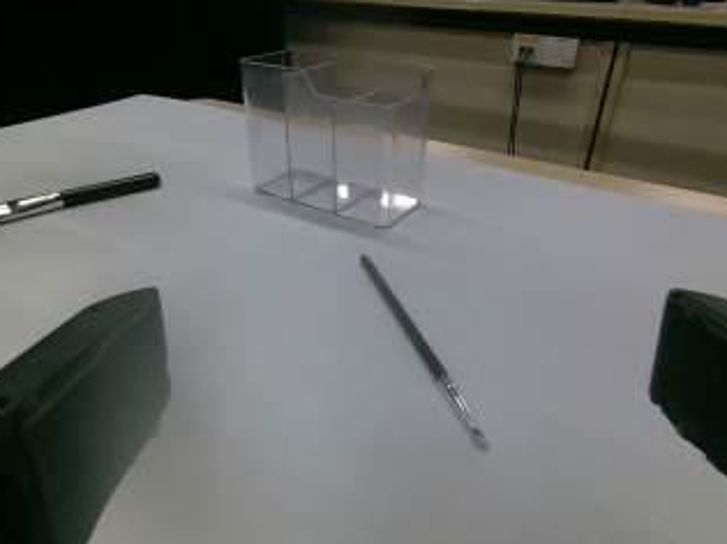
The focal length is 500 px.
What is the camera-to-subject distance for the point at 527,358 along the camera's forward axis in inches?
9.35

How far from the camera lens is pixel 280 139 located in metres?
0.362

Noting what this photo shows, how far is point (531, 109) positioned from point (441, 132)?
0.928 ft

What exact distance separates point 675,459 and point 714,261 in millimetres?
179

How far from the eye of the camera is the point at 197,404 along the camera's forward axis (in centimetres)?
21.2

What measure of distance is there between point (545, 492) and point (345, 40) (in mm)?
1646

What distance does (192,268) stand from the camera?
0.302m

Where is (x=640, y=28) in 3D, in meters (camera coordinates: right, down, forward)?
(0.647, -0.569, 1.159)

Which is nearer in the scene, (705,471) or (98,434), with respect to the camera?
(98,434)

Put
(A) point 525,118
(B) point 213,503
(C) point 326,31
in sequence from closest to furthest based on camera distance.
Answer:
1. (B) point 213,503
2. (A) point 525,118
3. (C) point 326,31

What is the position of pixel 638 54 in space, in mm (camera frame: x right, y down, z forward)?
(691, -549, 1249)

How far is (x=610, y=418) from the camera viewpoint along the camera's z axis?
8.11 inches

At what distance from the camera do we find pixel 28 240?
32.9 cm

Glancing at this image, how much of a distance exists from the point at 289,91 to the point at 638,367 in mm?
265

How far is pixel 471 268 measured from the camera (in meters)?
0.305

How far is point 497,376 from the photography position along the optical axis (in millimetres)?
227

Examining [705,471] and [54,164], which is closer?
[705,471]
